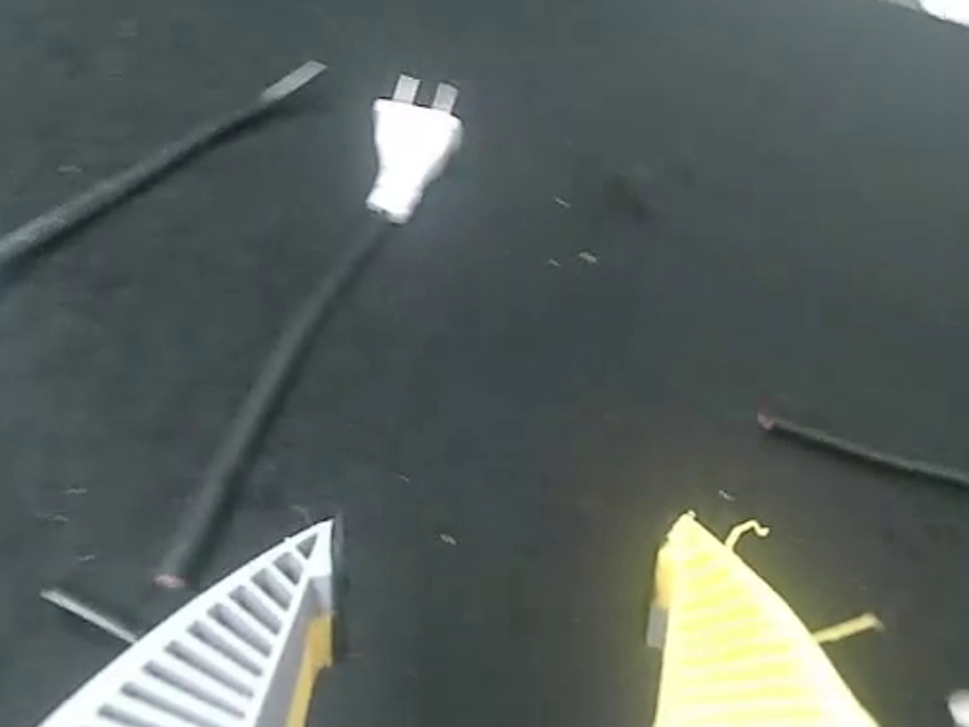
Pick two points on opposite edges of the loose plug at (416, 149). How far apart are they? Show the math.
Real size ≈ 2.6 cm
Edge pixels: (376, 147), (453, 152)
Size in pixels = sqrt((453 - 376)^2 + (152 - 147)^2) = 77 px
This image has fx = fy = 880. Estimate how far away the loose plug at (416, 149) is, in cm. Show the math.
Distance = focal length * real size / size in pixels = 880 * 2.6 / 77 = 29.7 cm
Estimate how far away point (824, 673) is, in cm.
8.8
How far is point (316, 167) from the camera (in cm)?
27.4
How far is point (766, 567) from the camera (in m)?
0.230
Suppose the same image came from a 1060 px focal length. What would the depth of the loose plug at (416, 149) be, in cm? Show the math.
Distance = focal length * real size / size in pixels = 1060 * 2.6 / 77 = 35.8 cm
